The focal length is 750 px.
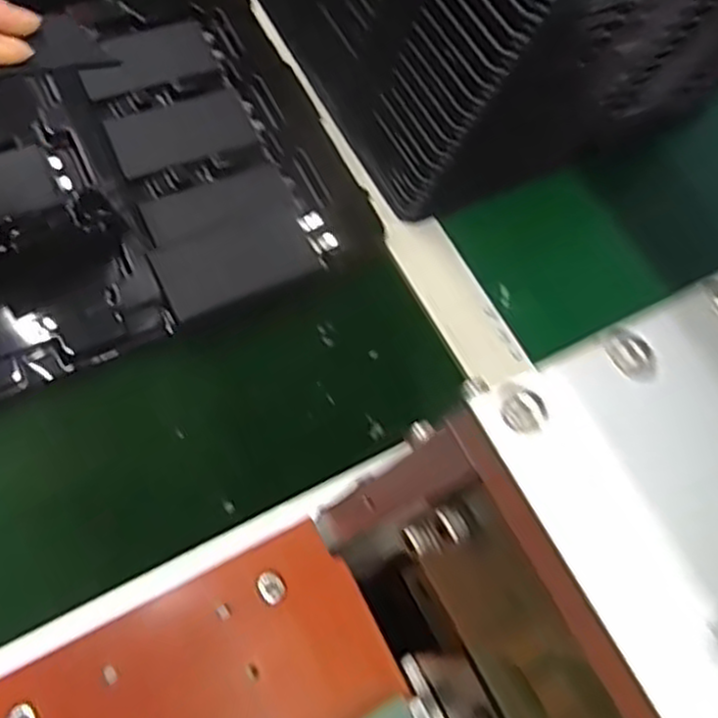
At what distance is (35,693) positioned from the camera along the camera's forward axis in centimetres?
23.7

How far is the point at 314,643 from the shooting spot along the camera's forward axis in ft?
0.85

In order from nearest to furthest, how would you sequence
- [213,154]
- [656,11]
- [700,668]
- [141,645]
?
[700,668]
[141,645]
[656,11]
[213,154]

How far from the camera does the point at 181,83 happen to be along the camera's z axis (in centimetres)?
42.7

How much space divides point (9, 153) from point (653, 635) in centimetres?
37.0

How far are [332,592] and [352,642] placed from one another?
0.62 inches

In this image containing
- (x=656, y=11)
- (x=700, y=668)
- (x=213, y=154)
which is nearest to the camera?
(x=700, y=668)

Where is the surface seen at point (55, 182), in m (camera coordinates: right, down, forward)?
(-0.169, -0.098, 0.387)

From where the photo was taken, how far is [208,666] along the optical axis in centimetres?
25.4

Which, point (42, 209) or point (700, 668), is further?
point (42, 209)

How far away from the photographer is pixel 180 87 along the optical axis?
1.401ft

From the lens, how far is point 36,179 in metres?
0.38

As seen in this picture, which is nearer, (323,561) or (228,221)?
(323,561)

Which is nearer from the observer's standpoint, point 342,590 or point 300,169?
point 342,590

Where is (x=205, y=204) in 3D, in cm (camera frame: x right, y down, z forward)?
(-8.7, -8.7, 40.3)

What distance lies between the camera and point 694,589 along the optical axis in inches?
6.16

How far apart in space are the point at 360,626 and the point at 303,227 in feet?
0.71

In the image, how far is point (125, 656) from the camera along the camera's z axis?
0.818 ft

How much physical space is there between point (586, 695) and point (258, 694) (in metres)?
0.12

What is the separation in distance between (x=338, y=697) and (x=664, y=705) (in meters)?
0.13

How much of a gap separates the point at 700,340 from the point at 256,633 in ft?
0.54

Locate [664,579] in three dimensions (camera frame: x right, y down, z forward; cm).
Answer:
(5.5, 3.9, 15.6)

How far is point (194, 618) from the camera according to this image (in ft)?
0.85
